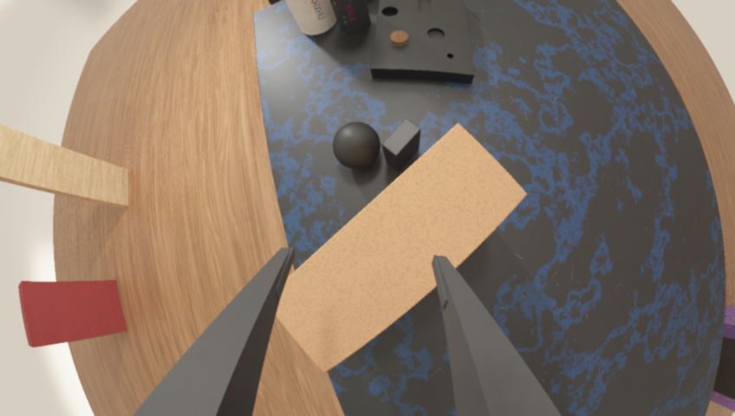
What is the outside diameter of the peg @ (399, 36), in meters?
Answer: 0.025
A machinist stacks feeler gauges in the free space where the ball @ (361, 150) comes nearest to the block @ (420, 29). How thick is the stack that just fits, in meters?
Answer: 0.090
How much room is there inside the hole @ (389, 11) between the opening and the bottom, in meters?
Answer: 0.015
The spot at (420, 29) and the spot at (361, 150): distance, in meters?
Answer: 0.224
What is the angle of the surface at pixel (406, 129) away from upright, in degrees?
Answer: 90
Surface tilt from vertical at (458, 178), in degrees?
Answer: 90
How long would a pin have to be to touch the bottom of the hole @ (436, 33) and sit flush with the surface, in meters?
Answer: 0.007
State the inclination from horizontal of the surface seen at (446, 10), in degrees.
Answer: 0
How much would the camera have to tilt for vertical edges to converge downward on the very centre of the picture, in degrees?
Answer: 12
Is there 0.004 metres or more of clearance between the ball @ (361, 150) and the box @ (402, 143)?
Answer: yes
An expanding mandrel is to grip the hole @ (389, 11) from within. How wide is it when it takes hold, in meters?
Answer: 0.027
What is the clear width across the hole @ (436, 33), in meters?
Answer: 0.026
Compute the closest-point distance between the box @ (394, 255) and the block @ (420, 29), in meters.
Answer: 0.132
